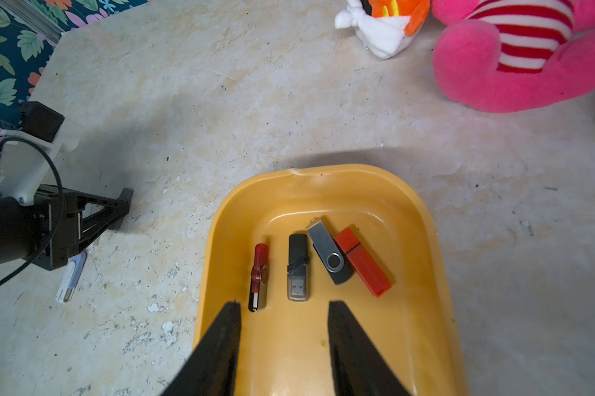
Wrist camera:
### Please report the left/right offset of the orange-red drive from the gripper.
Best guess: 7.4cm right.

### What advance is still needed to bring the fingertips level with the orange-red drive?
8.7cm.

